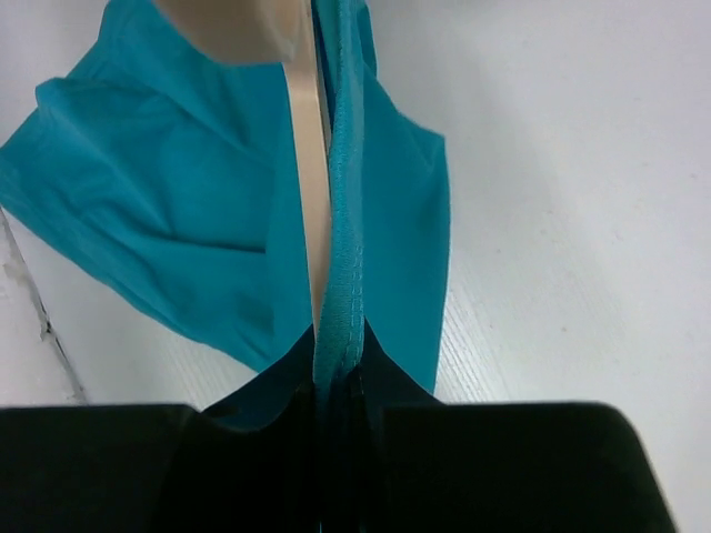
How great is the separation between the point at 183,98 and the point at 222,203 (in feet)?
0.291

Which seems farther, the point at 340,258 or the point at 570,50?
the point at 570,50

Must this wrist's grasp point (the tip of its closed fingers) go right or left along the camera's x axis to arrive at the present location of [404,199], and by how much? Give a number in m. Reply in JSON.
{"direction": "right", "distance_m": 0.044}

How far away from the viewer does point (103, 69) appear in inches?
13.61

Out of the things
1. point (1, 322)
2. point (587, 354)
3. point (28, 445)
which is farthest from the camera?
point (587, 354)

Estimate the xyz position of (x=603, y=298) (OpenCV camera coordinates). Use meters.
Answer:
(0.215, 0.025, 0.381)

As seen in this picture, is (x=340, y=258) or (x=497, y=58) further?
(x=497, y=58)

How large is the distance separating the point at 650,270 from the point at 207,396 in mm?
394

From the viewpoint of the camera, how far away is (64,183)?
33.7 centimetres

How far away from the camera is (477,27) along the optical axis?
38.7 centimetres

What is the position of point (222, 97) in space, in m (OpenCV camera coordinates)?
(-0.109, -0.139, 0.351)

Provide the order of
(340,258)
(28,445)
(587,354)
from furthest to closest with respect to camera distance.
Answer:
(587,354)
(340,258)
(28,445)

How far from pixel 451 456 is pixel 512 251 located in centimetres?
36.7

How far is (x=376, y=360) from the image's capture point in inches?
4.07

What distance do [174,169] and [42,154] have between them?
0.099 meters

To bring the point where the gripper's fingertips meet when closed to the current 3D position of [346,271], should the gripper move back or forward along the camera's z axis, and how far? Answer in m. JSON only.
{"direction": "back", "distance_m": 0.041}

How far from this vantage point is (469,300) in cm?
36.9

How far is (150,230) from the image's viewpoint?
341 mm

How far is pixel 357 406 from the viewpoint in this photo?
7.9cm

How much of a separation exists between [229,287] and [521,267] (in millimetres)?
243

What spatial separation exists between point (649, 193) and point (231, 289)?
1.230 feet

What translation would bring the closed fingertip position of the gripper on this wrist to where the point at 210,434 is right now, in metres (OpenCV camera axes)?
(-0.006, -0.007, -0.116)

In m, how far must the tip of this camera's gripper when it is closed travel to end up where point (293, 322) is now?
0.189

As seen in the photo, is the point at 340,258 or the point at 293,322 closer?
the point at 340,258

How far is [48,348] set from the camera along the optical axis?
332 mm

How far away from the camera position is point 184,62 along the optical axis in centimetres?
34.4

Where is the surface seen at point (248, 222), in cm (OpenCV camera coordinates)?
(-8.7, -3.8, 35.0)
